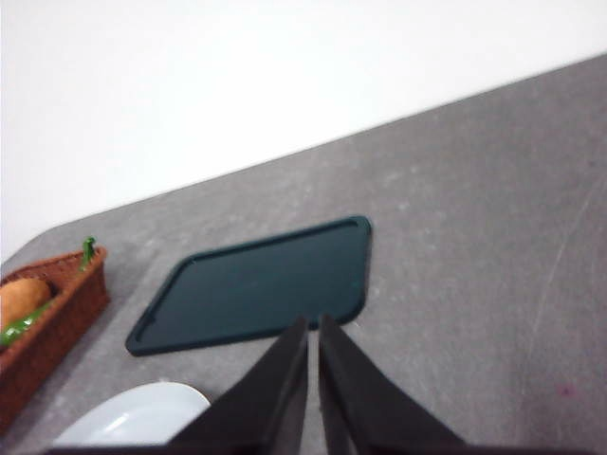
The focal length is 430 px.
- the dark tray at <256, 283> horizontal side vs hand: left
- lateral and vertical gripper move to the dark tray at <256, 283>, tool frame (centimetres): left by 6.0 and down by 15.5
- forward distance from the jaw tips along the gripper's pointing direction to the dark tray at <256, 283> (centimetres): 30.7
